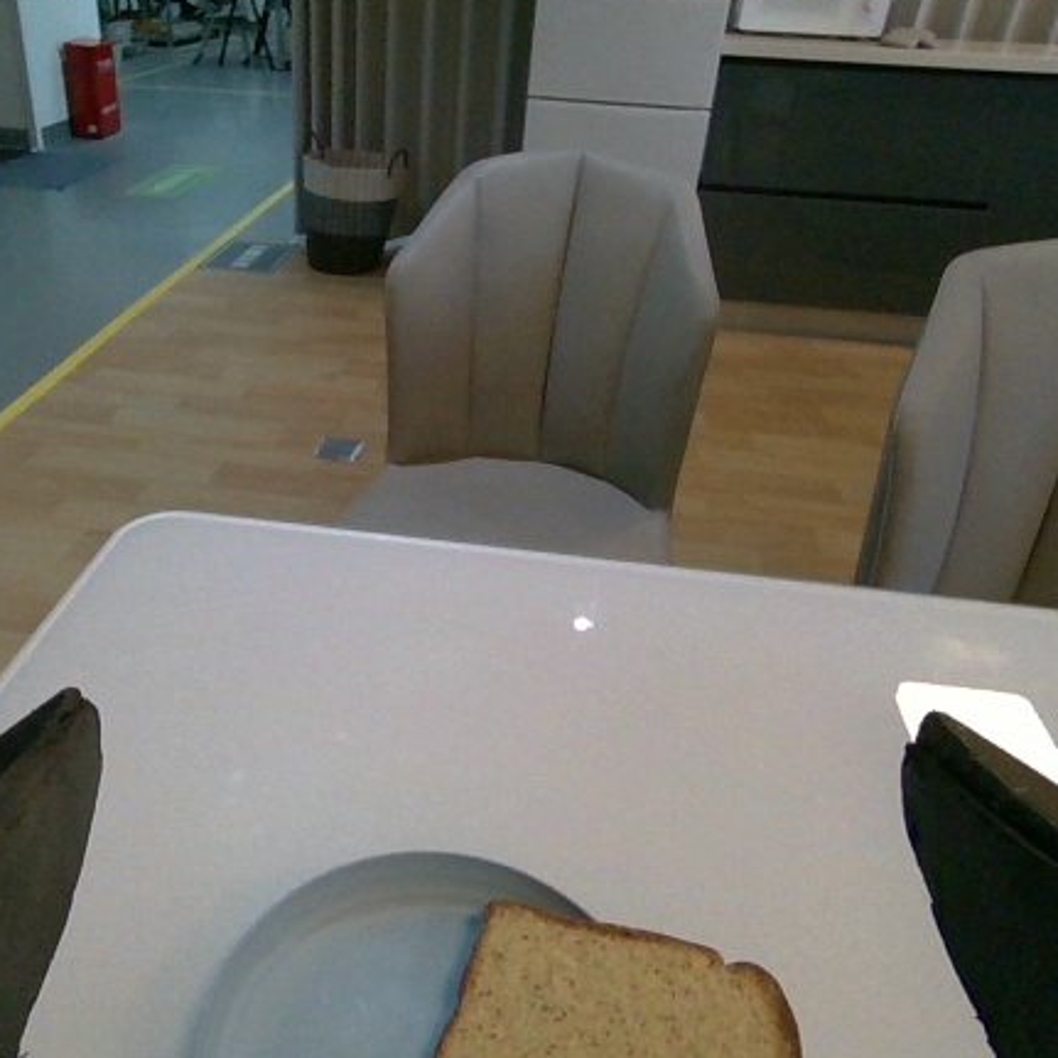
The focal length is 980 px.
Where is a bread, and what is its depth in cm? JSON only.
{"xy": [575, 1010], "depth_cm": 40.7}
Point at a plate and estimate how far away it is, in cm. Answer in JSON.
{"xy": [330, 1005], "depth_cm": 44.0}
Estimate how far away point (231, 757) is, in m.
0.596
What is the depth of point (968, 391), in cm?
102.1
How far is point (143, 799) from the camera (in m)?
0.564
